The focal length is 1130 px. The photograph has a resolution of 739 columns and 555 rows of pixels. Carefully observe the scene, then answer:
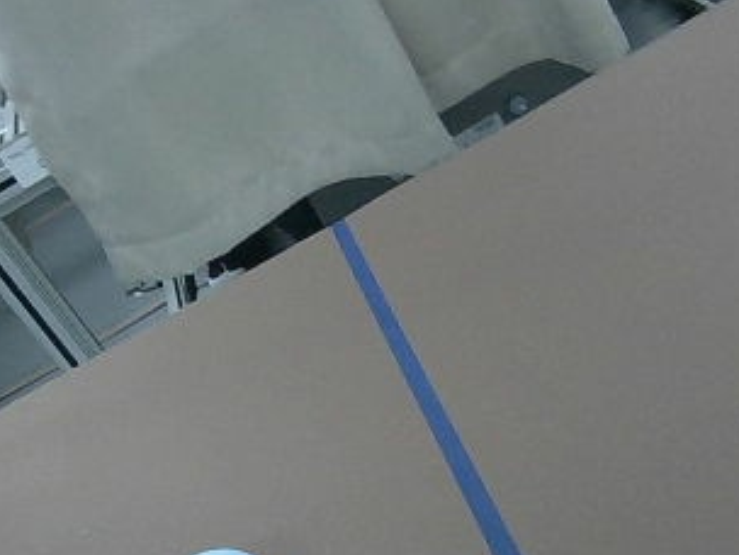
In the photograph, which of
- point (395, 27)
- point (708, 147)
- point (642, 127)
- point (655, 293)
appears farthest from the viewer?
point (395, 27)

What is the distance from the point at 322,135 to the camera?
4.259 ft

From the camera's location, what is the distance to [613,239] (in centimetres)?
58.7

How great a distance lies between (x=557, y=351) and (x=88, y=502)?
269 millimetres

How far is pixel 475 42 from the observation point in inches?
51.94

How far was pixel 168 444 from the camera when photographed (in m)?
0.621

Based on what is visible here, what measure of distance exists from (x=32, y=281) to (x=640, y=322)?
37.33 inches

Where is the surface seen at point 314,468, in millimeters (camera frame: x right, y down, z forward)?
(-27, 94, 551)

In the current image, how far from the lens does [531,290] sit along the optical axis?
58.5 cm

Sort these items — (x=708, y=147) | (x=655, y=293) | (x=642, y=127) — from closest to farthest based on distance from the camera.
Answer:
1. (x=655, y=293)
2. (x=708, y=147)
3. (x=642, y=127)

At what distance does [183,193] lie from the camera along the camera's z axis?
1.294 metres

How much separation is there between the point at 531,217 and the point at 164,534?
0.861ft

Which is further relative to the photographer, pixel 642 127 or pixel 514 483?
pixel 642 127

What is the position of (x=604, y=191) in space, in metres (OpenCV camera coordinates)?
(0.125, -0.046, 0.624)

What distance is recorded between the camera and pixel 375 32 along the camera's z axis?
1.200 metres

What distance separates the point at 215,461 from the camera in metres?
0.591

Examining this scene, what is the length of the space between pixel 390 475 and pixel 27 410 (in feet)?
0.975

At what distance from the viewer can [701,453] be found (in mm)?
455

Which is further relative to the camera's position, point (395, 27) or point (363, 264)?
point (395, 27)

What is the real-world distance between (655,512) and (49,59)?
92.3 cm

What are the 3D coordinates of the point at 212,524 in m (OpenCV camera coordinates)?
(-0.078, 0.123, 0.552)

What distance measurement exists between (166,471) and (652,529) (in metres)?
0.274

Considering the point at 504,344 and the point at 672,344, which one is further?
the point at 504,344
